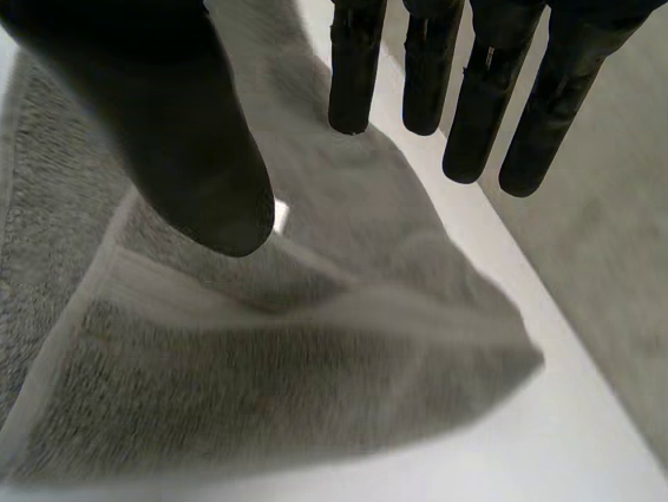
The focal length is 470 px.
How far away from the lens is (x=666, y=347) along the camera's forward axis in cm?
55.4

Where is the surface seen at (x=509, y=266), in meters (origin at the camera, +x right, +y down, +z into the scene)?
(0.241, 0.021, 0.633)

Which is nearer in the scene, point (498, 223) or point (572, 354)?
point (572, 354)

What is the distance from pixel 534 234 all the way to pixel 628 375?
224 millimetres

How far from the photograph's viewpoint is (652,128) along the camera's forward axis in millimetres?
576

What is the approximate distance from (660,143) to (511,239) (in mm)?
221

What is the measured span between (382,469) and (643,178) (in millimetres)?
527

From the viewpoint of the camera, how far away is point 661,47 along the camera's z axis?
0.572 metres

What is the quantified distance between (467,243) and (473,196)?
0.450 ft

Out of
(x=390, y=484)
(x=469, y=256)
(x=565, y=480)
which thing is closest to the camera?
(x=390, y=484)

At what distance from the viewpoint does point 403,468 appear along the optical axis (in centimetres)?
28.5

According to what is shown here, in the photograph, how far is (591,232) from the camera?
62.2 centimetres

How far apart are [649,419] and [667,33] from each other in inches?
19.02

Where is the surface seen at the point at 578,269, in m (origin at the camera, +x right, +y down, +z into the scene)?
(0.339, 0.026, 0.631)

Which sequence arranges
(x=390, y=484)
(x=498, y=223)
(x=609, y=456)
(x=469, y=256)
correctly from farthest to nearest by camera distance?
(x=498, y=223), (x=469, y=256), (x=609, y=456), (x=390, y=484)

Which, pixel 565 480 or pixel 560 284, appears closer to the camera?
pixel 565 480

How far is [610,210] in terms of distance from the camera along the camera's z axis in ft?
1.991

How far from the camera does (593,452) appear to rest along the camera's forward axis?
44.7cm

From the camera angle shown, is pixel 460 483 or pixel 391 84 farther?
pixel 391 84

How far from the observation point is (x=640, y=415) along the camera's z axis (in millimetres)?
568

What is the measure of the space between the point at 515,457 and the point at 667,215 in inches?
15.60

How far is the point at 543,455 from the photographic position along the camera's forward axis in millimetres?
385

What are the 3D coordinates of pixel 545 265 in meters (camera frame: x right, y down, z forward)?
(0.307, 0.021, 0.664)
